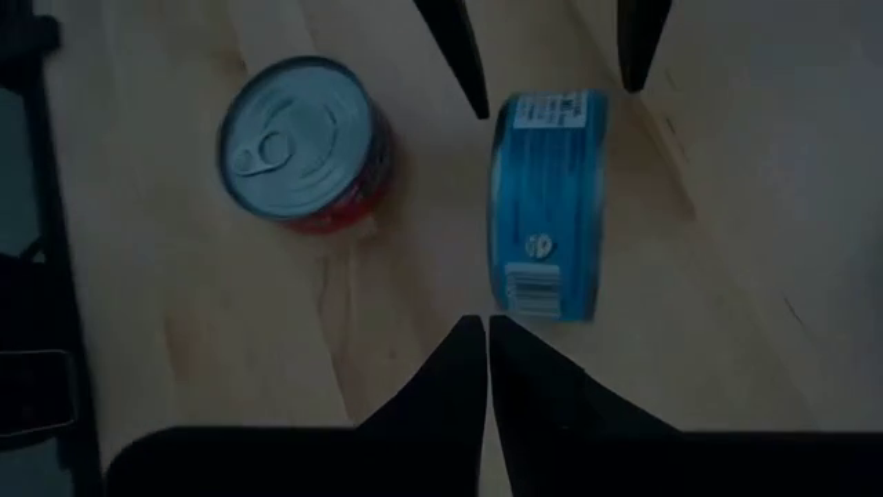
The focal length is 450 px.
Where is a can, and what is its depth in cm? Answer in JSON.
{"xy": [305, 164], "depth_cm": 21.6}
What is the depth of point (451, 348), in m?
0.08
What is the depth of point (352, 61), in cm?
25.8
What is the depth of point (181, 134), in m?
0.28
